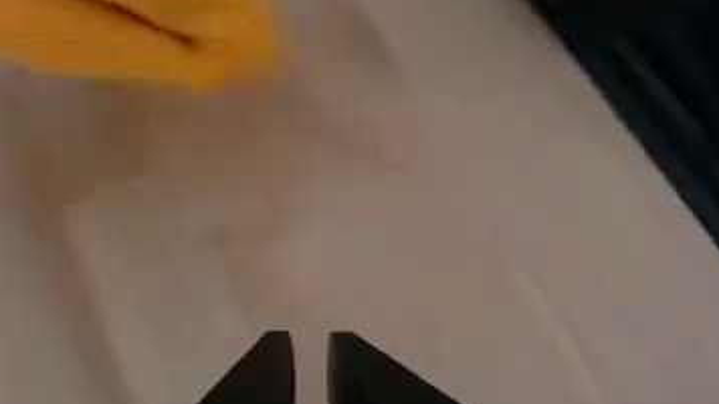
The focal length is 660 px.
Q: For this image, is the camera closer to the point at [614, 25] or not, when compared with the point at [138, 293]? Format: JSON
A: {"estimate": false}
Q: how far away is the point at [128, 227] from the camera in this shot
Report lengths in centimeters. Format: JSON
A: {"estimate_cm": 24.4}
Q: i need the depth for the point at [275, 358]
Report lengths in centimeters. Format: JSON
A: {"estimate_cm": 9.0}
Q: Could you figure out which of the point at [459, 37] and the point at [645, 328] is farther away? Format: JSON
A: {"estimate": "point at [459, 37]"}
